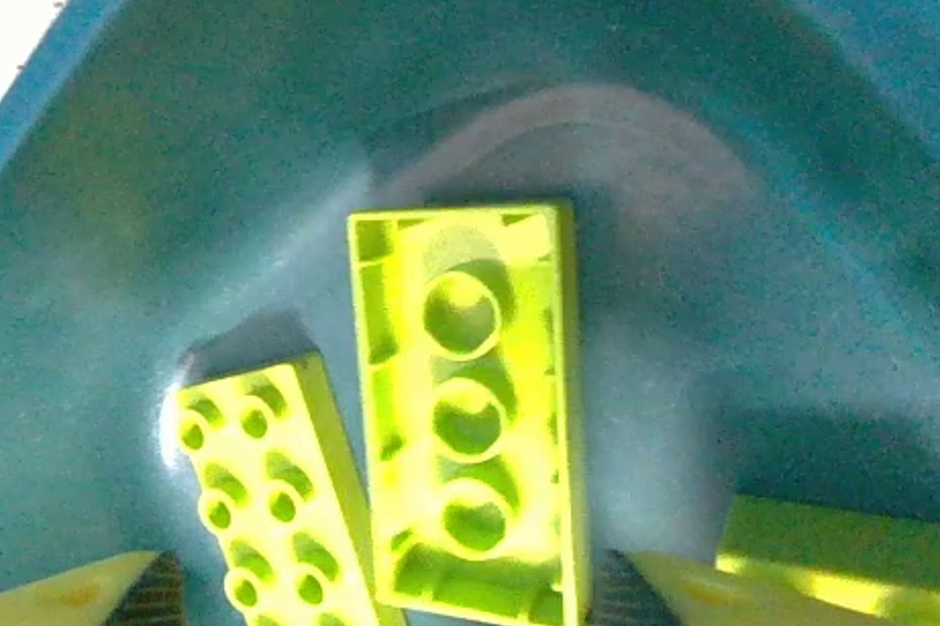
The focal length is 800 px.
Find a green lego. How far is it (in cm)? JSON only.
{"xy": [463, 290], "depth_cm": 11.5}
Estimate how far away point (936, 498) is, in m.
0.102
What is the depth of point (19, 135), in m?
0.085
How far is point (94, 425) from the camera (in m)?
0.156
